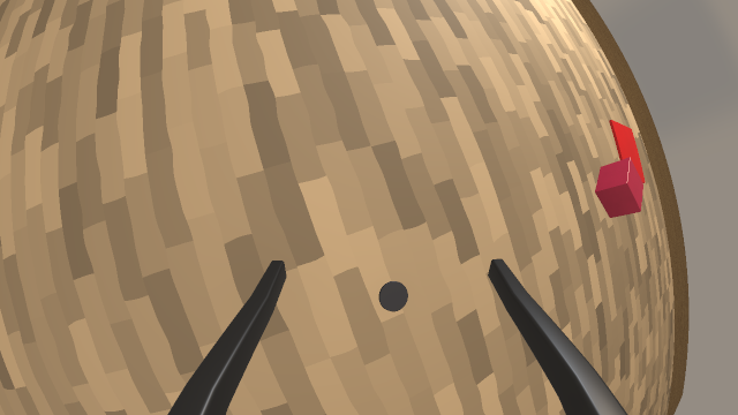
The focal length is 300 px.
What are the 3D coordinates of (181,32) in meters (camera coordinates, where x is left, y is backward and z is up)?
(0.132, -0.159, 0.123)

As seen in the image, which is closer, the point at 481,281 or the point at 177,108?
the point at 177,108

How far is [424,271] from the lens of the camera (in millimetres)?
186

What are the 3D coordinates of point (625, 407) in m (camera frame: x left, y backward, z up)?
(-0.379, -0.257, -0.296)

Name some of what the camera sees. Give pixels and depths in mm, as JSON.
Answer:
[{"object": "tile", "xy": [626, 145], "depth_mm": 330}, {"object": "cube", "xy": [619, 188], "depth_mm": 244}, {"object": "coin", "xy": [393, 296], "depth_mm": 174}]

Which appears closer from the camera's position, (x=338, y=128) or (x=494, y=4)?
(x=338, y=128)

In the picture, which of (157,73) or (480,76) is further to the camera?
(480,76)

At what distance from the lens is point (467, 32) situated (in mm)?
247

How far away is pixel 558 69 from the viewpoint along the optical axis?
298 mm

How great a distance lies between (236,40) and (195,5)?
5.6 cm

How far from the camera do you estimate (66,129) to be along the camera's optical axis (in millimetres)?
121

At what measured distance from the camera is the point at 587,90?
12.54 inches

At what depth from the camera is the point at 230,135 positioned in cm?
16.1

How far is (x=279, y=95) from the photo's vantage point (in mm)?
175

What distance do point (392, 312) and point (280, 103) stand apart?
0.146 m

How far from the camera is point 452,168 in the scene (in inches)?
8.16

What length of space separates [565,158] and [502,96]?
97mm

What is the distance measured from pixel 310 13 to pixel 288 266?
0.184 metres
